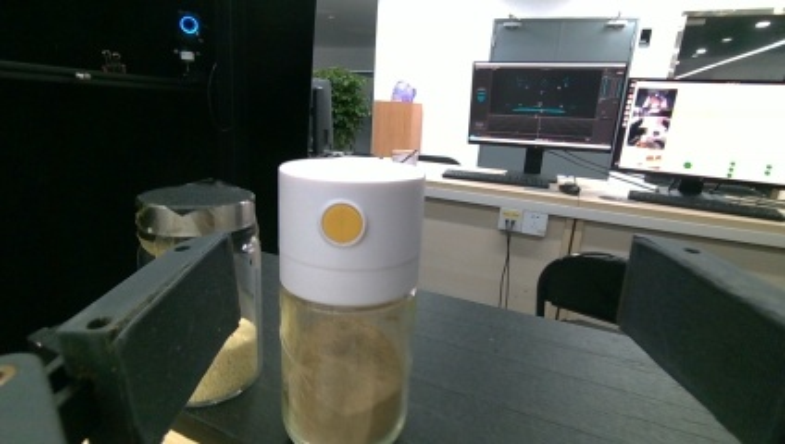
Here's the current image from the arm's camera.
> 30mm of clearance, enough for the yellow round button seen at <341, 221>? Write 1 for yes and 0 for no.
1
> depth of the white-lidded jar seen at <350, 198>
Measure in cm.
13.8cm
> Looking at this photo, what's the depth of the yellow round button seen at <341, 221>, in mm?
140mm
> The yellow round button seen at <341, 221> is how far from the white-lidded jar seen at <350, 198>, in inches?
0.3in
